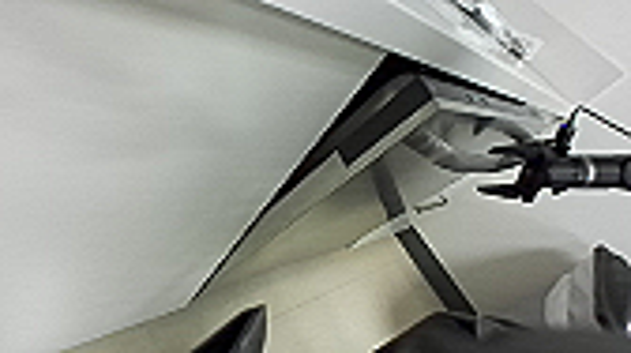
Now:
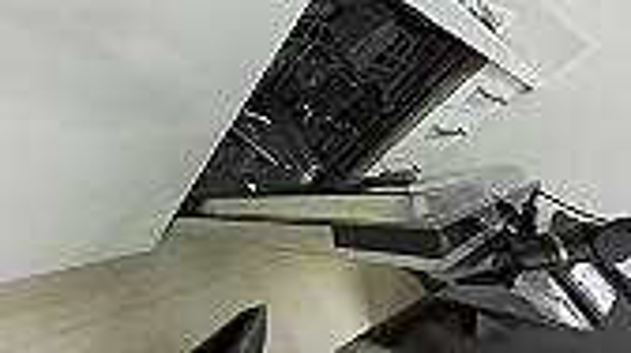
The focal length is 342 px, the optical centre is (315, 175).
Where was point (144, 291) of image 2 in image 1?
hidden
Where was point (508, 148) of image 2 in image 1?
hidden
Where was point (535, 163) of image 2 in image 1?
hidden
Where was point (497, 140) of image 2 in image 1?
hidden
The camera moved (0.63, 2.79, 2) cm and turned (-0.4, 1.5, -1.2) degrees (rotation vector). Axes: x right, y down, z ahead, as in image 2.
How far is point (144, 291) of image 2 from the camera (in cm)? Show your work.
Match in image 1: hidden, so can't triangulate
Estimated depth ≈ 85.8 cm
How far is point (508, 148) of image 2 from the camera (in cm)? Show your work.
Match in image 1: hidden, so can't triangulate
Estimated depth ≈ 128.6 cm
